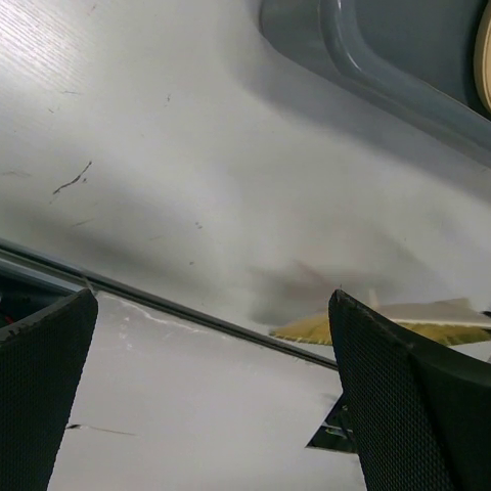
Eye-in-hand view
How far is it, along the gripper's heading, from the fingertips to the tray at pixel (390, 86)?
160 mm
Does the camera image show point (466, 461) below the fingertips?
yes
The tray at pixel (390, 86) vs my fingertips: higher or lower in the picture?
higher
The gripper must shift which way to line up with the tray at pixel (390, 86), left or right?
right
